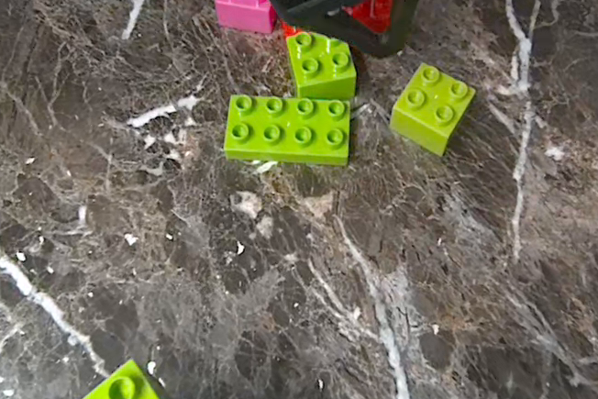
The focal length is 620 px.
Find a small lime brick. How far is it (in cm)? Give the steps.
Position in the image: (436, 98)
Endpoints: (412, 140), (447, 75)
Size in the image = sqrt((447 - 412)^2 + (140 - 75)^2) = 74 px
Real size: about 3.6 cm
Distance = focal length * real size / size in the image = 620 * 3.6 / 74 = 30.2 cm
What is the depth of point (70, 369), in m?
0.28
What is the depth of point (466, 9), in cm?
36.4
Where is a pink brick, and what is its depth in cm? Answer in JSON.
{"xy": [246, 10], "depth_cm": 34.4}
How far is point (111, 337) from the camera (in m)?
0.28
